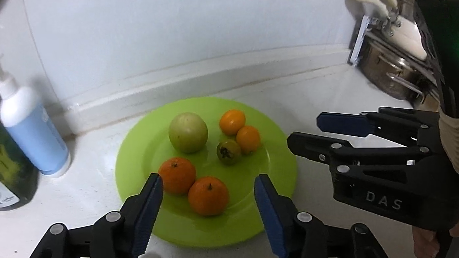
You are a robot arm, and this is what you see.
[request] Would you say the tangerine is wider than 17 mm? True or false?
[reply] True.
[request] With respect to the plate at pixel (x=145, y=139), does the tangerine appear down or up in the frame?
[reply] down
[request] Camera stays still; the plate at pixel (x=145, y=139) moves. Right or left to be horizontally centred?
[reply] right
